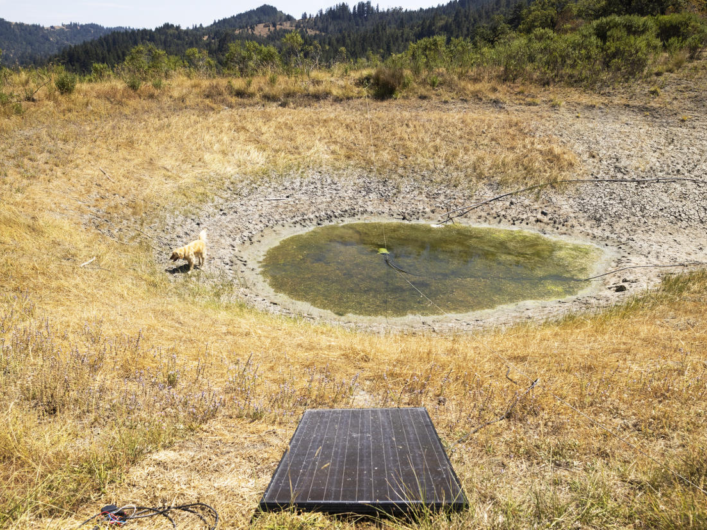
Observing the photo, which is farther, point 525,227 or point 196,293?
point 525,227

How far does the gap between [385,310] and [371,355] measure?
2.67m

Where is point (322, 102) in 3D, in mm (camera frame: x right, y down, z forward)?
(-1322, -6918, 18074)

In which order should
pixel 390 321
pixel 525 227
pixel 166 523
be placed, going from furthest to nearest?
1. pixel 525 227
2. pixel 390 321
3. pixel 166 523

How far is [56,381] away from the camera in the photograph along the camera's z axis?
12.1ft

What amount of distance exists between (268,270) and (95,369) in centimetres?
540

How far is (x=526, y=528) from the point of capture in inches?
89.5

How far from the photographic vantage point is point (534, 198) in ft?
41.8

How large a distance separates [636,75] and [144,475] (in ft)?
70.1

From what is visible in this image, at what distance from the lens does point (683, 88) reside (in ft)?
52.8

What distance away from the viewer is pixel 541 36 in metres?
24.2

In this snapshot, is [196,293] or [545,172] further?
[545,172]

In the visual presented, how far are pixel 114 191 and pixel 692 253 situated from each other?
550 inches

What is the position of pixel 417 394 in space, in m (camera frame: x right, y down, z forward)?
(0.64, 1.29, 4.21)

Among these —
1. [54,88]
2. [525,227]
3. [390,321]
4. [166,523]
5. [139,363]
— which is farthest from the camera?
[54,88]

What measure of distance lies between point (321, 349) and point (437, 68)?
60.3 feet

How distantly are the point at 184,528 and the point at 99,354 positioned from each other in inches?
106

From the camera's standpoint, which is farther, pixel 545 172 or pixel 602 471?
pixel 545 172

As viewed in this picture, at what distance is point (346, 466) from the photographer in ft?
8.79

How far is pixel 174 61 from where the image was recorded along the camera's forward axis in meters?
22.9

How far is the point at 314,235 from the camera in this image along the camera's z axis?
11.3 meters

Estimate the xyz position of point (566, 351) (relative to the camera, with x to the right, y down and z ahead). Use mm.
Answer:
(2645, 1069, 5278)

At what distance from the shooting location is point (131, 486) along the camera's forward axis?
2621 millimetres
